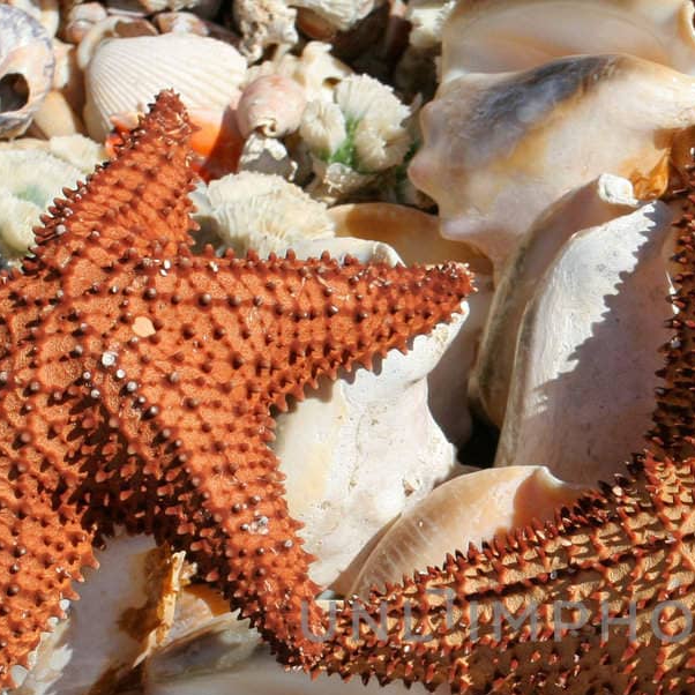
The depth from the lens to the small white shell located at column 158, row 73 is 706 mm.
